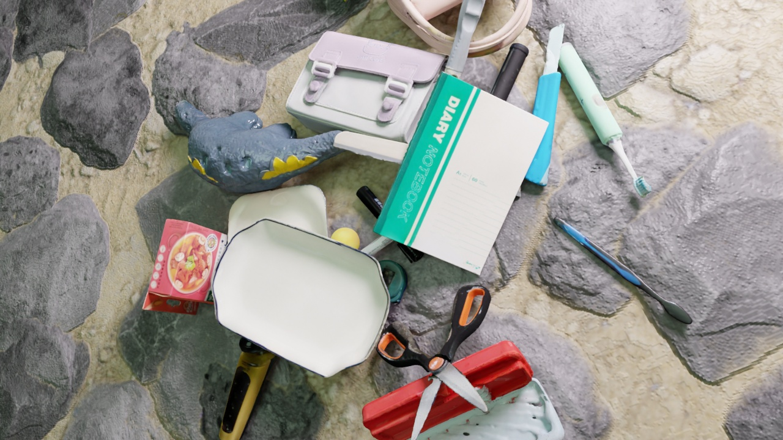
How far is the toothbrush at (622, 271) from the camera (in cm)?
65.2
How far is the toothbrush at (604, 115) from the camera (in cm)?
68.9
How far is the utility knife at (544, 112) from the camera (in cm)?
71.0
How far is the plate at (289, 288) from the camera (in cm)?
73.2
